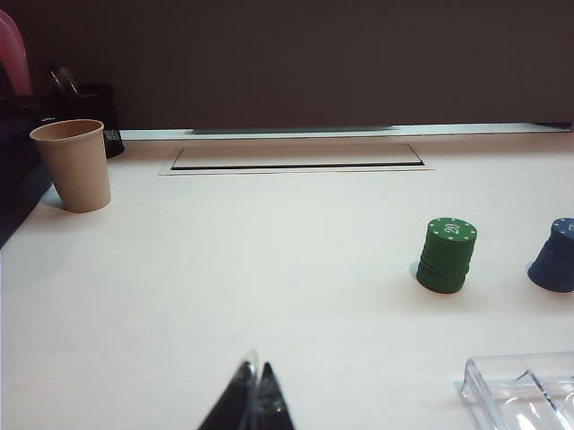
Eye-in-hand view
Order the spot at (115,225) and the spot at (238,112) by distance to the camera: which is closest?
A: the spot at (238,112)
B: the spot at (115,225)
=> B
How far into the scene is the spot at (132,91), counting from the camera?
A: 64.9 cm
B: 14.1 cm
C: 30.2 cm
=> A
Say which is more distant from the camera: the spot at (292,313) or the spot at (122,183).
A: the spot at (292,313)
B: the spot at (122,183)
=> B
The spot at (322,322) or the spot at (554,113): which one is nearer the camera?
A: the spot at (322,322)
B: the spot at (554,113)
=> A
